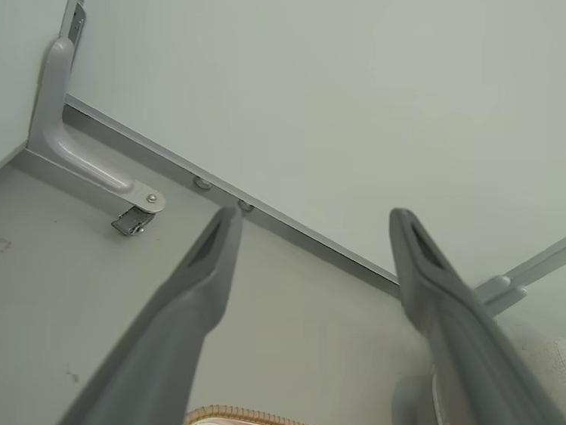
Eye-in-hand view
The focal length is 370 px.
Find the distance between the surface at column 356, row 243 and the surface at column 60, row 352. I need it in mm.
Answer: 545 mm
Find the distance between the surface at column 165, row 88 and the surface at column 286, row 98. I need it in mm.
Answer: 194 mm
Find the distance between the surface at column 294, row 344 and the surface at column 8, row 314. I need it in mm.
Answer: 430 mm
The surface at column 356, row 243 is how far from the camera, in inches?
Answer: 30.9 in
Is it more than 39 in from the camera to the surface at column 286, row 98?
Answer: nope
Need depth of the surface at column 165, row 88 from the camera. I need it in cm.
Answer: 59.4 cm
